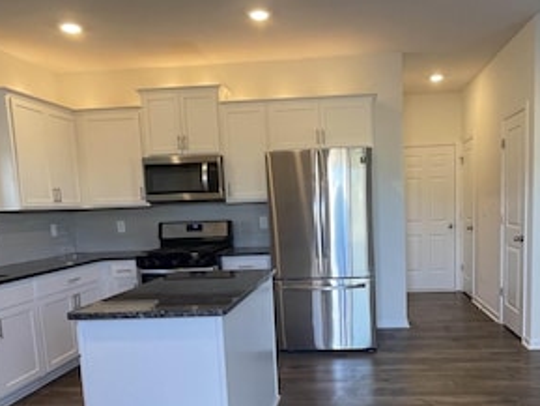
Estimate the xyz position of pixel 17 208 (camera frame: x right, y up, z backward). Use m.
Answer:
(-2.05, -0.09, -4.34)

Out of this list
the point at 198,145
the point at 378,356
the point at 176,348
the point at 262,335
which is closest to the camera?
the point at 176,348

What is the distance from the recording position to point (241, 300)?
228 cm

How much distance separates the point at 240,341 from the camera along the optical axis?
7.68 feet

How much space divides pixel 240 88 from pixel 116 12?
147 centimetres

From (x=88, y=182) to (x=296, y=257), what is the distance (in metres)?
2.21

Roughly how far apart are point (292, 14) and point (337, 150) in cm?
110

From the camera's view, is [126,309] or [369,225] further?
[369,225]

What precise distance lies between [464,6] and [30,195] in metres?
3.82

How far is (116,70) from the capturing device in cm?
536

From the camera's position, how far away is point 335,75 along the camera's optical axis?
4.86 meters

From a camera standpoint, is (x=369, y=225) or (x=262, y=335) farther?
(x=369, y=225)

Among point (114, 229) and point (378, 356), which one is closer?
point (378, 356)

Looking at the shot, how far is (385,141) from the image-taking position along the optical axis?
15.5 ft

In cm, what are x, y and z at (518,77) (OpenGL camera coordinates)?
(227, 112, -424)

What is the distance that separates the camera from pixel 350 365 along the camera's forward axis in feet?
12.4

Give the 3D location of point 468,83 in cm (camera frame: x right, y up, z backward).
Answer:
(260, 152, -614)

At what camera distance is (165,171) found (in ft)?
15.7

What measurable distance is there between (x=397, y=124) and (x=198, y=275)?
8.75ft

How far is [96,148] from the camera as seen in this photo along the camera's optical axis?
16.4 feet

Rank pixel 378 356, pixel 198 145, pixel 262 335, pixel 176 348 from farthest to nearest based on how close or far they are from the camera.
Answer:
pixel 198 145, pixel 378 356, pixel 262 335, pixel 176 348

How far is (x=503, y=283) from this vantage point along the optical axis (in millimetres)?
4616

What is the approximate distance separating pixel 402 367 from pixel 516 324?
1.41 meters
